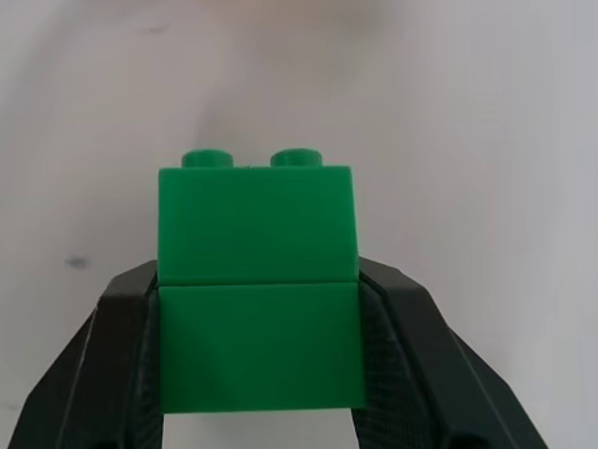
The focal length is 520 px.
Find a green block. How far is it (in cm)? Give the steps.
Location: (243, 347)
Edge pixels: (260, 286), (263, 410)
Span in pixels = √((263 - 260)² + (410 - 286)²) = 124 px
True span ≈ 1.9 cm
Distance from the camera = focal length × true span / span in pixels = 520 × 1.9 / 124 = 8.0 cm
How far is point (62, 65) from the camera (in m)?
0.146
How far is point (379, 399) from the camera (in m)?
0.072
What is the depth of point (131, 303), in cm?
7.5
